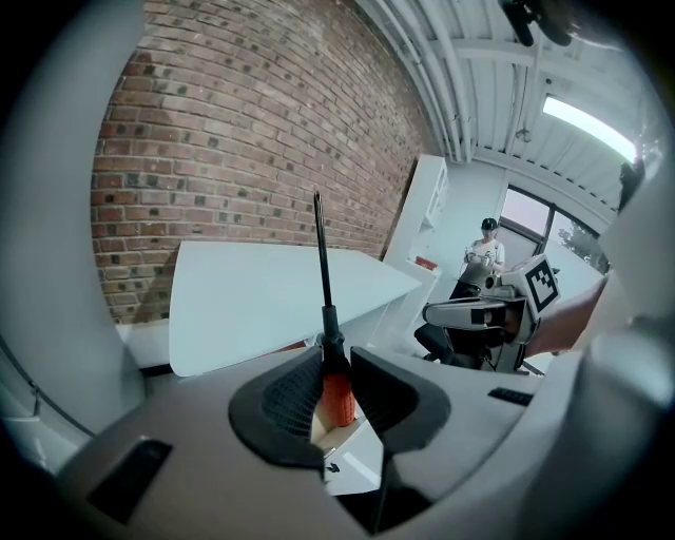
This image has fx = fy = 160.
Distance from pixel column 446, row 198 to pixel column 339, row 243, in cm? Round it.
Straight line: 205 centimetres.
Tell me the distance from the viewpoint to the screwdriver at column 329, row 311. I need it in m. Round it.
Close to 0.11 metres.
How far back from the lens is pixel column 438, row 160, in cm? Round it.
Close to 131 centimetres.
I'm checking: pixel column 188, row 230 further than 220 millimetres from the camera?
yes
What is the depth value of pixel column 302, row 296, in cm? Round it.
Depth: 45 centimetres.
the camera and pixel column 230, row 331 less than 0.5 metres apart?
yes
